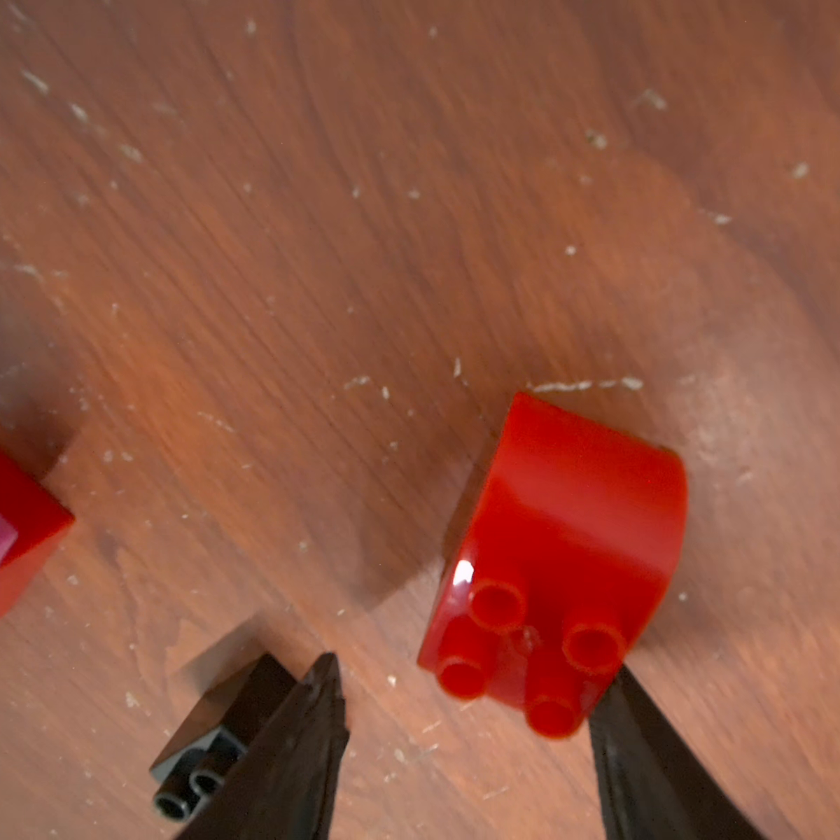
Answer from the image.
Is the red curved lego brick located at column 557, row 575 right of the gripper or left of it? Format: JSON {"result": "right"}
